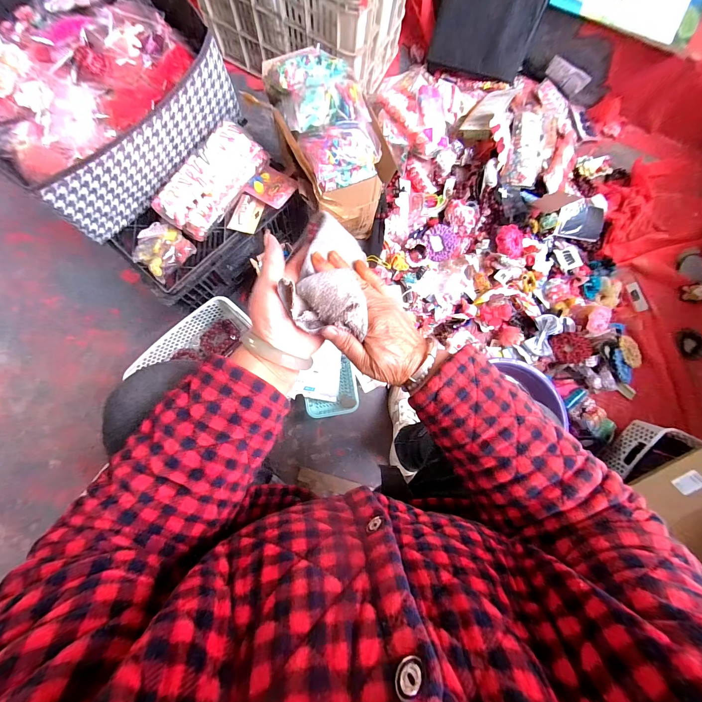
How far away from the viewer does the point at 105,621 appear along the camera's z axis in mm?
170

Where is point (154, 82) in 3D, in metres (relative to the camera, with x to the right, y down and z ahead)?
(-0.325, -0.443, 0.492)

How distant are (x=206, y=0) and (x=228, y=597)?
1.239 m

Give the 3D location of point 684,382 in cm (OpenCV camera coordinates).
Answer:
(96.3, 9.0, 85.9)

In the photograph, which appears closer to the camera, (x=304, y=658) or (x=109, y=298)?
(x=304, y=658)

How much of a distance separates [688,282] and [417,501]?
1223 millimetres

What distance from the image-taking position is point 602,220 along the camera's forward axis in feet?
2.995

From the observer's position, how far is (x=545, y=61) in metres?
0.935

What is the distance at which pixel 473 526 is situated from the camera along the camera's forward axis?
26.5 centimetres

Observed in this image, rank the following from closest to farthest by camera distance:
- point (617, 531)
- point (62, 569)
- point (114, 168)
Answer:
point (62, 569) < point (617, 531) < point (114, 168)

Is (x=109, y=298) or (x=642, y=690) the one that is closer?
(x=642, y=690)

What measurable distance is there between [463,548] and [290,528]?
0.135 m

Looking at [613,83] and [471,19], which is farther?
[613,83]

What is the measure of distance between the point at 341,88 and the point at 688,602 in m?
0.748

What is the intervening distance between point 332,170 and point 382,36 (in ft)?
1.881

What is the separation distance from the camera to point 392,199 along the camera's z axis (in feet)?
2.798

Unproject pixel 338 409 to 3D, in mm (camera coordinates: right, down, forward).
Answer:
(-32, 150, 757)

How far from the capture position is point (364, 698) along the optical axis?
5.26 inches

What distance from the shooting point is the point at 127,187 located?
53.4 centimetres

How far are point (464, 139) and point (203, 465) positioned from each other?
1.094 metres

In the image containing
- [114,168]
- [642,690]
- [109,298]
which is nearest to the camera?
[642,690]

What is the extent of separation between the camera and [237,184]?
0.587 m

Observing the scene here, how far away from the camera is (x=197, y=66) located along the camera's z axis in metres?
0.484
